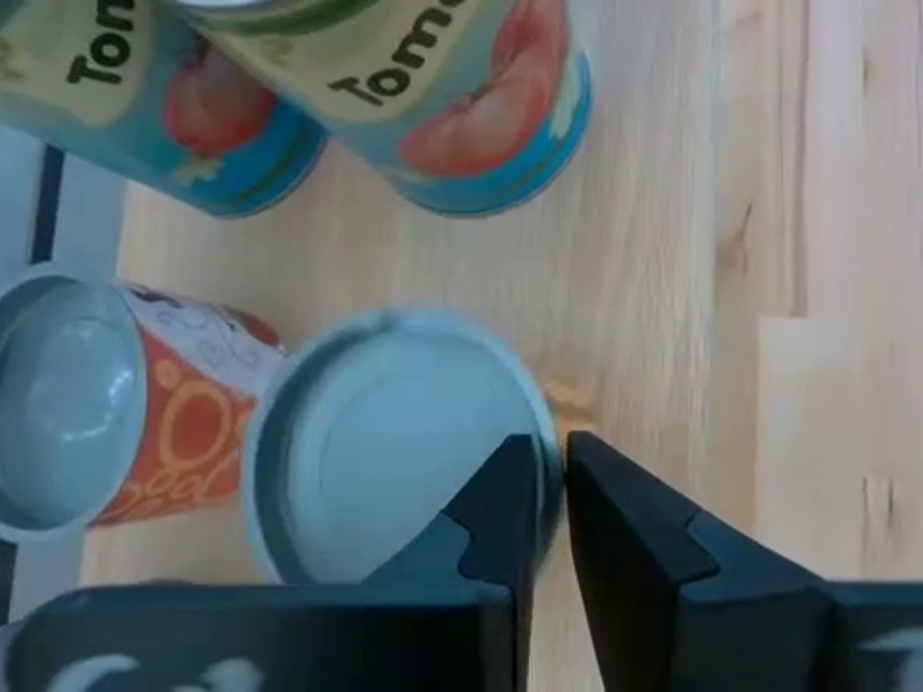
Is the can lid near (400, 396) positioned to the left or right of the gripper in this frame? Answer: left
What's the planar correction from the current tool axis to the salmon can near (114, 373)? (Unit: millimetres) A rough figure will do. Count right and up as positive. Answer: (-97, 2)
Is the salmon can near (114, 373) beyond where the jaws end up after a 20 mm advance along their pointing direction? Answer yes or no. Answer: yes
